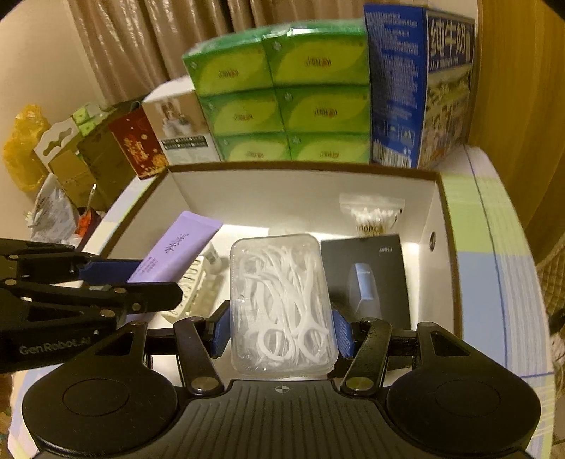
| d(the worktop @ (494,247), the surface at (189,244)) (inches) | 15 |
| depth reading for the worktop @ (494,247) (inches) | 11 |
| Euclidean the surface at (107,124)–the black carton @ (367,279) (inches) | 51 |
